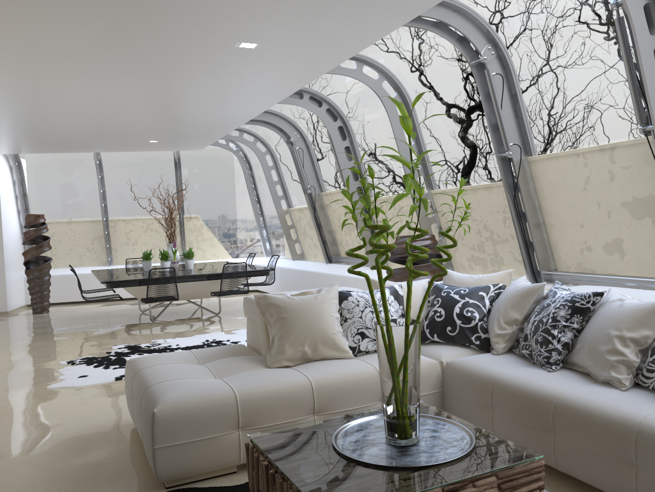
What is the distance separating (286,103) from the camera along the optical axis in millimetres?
7628

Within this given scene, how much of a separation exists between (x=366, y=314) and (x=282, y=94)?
3.49 m

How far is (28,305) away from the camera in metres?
11.6

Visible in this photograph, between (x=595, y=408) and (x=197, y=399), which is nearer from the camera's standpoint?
(x=595, y=408)

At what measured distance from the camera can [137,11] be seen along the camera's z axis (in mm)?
3908

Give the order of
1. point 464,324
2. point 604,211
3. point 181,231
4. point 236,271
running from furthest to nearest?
point 181,231 > point 236,271 > point 604,211 > point 464,324

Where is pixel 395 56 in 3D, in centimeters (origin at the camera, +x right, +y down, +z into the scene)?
(73, -204, 610)

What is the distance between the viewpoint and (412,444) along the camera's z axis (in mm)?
2430

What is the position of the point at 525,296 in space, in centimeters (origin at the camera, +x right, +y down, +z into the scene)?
(129, 33, 368)

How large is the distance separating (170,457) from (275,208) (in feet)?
29.5

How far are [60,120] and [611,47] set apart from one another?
6467 millimetres

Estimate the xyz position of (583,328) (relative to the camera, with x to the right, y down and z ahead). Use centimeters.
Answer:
(149, 48, 330)

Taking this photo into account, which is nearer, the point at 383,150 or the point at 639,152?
the point at 639,152

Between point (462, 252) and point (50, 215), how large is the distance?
893 centimetres

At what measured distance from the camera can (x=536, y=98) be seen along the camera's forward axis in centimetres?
501

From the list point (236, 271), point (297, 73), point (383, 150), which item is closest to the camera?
point (297, 73)

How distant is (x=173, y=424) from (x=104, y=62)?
3468 mm

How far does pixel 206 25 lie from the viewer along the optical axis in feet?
13.9

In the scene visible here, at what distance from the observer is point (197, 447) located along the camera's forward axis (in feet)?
9.95

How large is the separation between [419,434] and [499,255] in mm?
3947

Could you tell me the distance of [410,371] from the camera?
7.88ft

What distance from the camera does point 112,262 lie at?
40.2ft

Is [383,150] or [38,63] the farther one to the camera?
[383,150]
